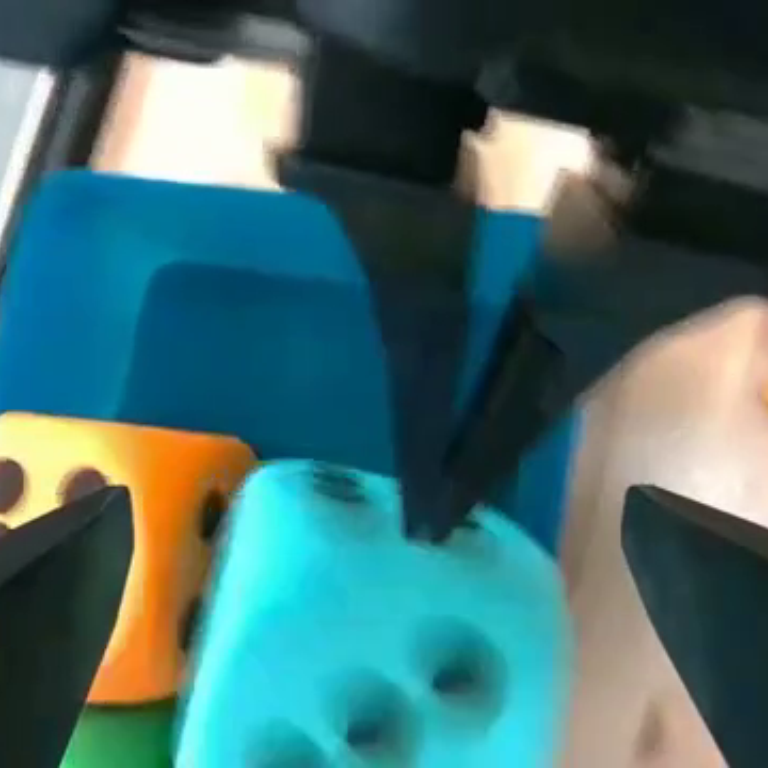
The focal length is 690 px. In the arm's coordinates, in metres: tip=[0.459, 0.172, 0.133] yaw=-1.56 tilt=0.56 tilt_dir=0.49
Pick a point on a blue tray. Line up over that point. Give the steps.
Blue tray: at (208, 278)
Spot straight below the gripper: (406, 507)
Offset right in the picture ~ -0.099 m
Offset up in the picture ~ 0.089 m
Picture right, in the arm's axes = (cos(yaw), sin(yaw)) = (cos(-1.56), sin(-1.56)) = (0.011, -1.000)
Picture up, in the arm's axes = (-sin(yaw), cos(yaw)) = (1.000, 0.011)
Move = offset right * picture right + offset up * picture up = -0.099 * (0.011, -1.000) + 0.089 * (1.000, 0.011) = (0.088, 0.100) m
New position = tip + move = (0.459, 0.172) + (0.088, 0.100) = (0.547, 0.272) m
Distance to move = sqrt(0.088**2 + 0.100**2) = 0.133 m
Lined up before moving (within 0.02 m)? 0.133 >= 0.02, so no
